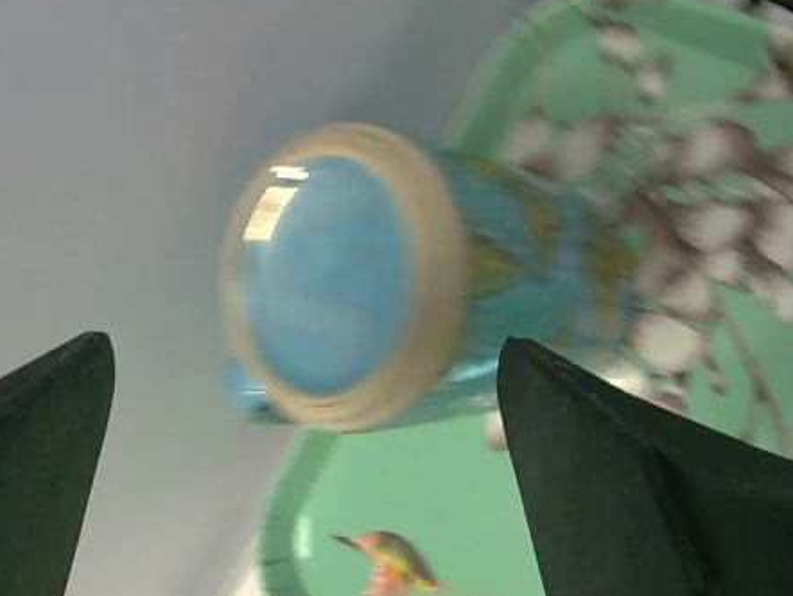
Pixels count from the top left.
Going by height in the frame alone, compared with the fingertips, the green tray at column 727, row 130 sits higher.
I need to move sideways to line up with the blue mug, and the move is 1.9 centimeters to the right.
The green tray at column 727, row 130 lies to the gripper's right.
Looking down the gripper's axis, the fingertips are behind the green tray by 9.6 centimeters.
